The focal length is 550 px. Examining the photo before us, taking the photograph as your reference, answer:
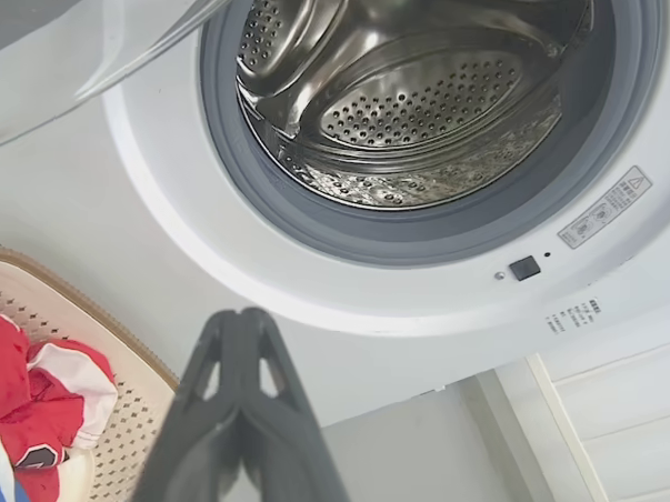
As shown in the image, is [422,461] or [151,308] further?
[422,461]

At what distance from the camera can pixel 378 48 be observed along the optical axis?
2.644 feet

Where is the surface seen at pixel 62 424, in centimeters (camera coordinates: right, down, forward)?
(-26.3, 16.8, 48.9)

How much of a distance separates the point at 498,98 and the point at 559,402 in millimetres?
1475

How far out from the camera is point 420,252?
54.5 centimetres

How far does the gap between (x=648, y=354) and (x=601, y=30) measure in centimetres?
176.1

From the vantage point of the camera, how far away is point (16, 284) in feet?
1.52

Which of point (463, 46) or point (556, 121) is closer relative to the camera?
point (556, 121)

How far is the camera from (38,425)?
0.46 metres

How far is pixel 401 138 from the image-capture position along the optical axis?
90.2 cm

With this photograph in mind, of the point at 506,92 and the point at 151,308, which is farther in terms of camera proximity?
the point at 506,92

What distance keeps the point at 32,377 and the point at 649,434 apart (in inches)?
77.26

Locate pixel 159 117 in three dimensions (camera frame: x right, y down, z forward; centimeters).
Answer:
(-15.3, -11.7, 46.8)

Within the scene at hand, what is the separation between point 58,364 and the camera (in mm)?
494

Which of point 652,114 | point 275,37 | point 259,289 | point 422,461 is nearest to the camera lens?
point 652,114

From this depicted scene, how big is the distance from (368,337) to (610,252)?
0.784ft

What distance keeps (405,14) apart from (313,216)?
0.41m

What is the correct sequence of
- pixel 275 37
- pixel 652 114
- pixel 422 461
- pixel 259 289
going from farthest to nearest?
pixel 422 461 > pixel 275 37 > pixel 259 289 > pixel 652 114

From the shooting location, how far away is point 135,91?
1.496 feet

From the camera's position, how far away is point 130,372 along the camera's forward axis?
54.0 cm

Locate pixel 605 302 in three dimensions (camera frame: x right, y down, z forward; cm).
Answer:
(25.2, 5.0, 54.3)

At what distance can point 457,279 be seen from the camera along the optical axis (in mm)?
560

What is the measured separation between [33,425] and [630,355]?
76.39 inches
